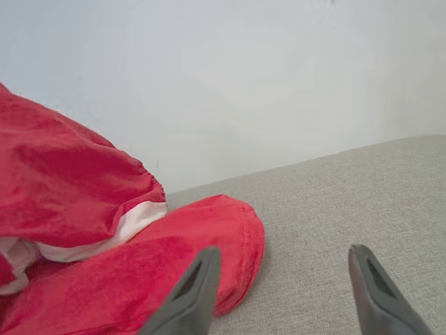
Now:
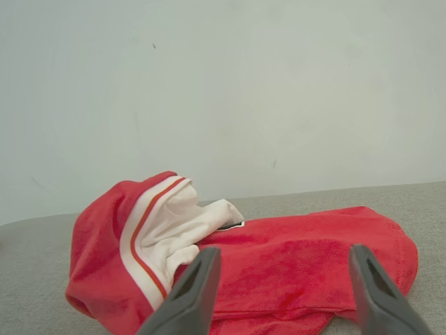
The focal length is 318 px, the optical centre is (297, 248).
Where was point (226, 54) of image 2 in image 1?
[71, 54]
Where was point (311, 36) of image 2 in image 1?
[161, 25]
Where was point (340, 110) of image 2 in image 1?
[211, 100]
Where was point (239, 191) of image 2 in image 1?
hidden
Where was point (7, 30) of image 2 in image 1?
out of view
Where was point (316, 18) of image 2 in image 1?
[162, 5]
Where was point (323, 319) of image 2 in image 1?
hidden
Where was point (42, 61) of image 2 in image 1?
out of view
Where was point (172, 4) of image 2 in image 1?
out of view
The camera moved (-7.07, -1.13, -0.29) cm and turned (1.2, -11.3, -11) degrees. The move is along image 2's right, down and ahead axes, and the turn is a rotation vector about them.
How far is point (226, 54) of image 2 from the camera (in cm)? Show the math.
Same point in image 1: (71, 54)
Lens distortion: too large to triangulate
Depth by eye ≈ 57.3 cm
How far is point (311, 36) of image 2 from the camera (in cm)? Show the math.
Same point in image 1: (161, 25)
Lens distortion: too large to triangulate
Depth by eye ≈ 54.5 cm
